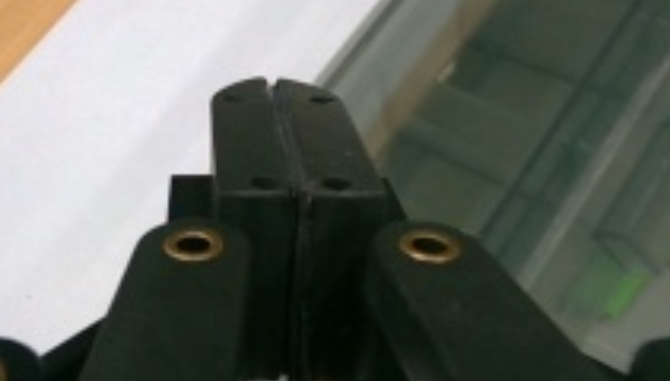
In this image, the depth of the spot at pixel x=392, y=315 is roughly 7.6 cm.
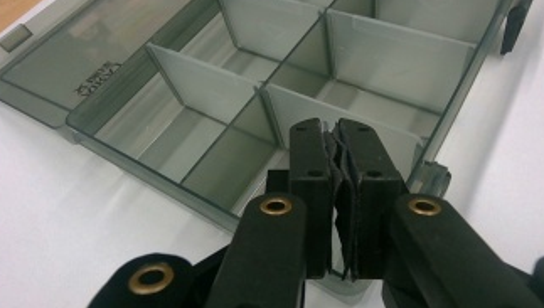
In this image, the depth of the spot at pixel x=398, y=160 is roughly 11.1 cm.
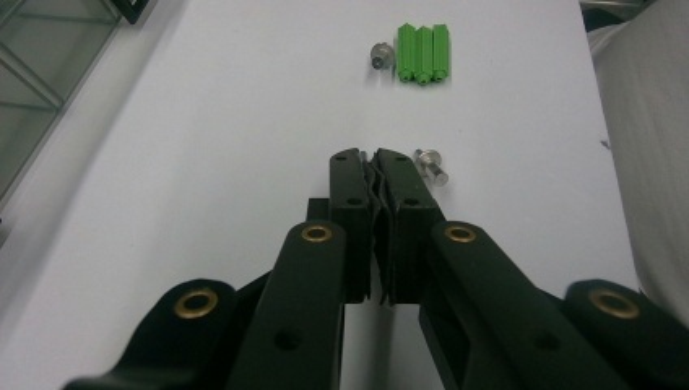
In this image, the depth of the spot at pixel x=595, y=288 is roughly 6.1 cm.
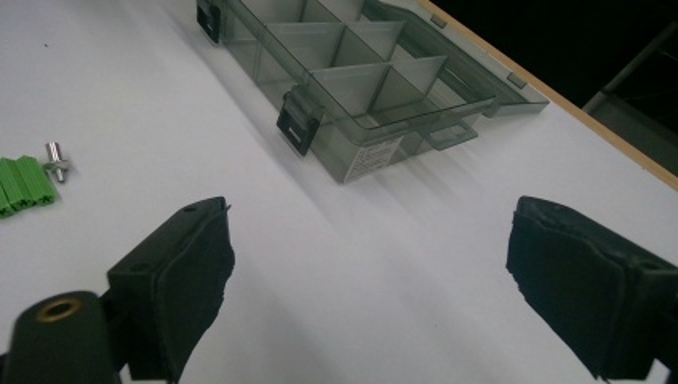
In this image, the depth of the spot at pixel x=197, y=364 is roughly 12.0 cm.
